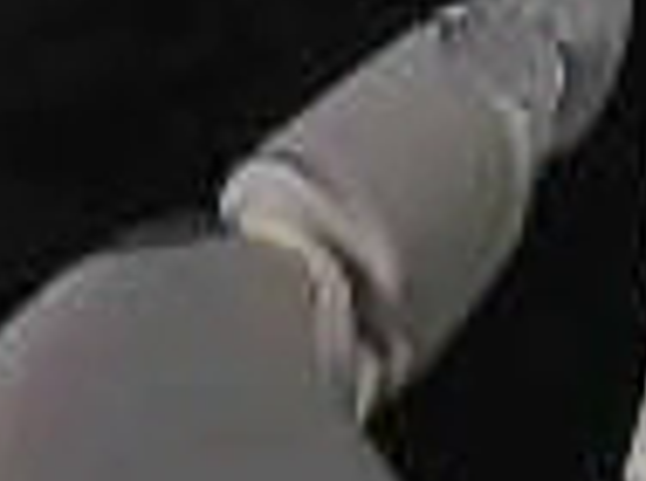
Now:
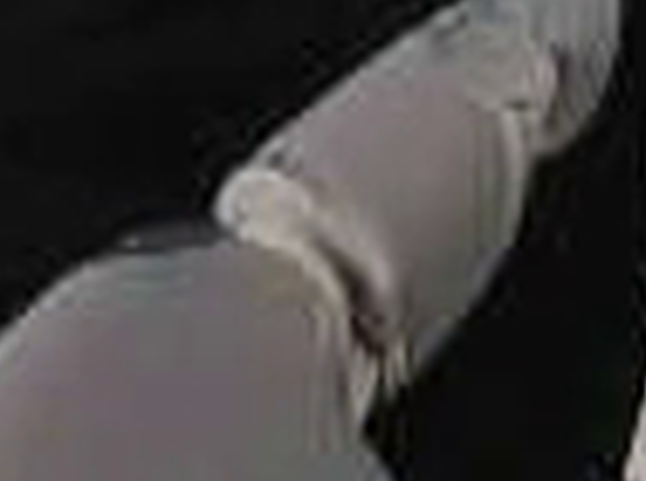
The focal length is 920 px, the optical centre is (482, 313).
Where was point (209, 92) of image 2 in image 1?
[168, 92]
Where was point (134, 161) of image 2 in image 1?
[87, 162]
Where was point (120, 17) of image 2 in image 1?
[72, 18]
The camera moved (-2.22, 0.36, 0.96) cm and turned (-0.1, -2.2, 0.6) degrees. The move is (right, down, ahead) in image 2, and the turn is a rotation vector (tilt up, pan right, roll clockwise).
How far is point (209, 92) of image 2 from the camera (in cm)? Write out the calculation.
Match in image 1: (168, 92)
Lens distortion: too large to triangulate
Estimated depth ~ 92.8 cm
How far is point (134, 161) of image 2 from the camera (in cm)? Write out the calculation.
Match in image 1: (87, 162)
Lens distortion: too large to triangulate
Estimated depth ~ 92.5 cm
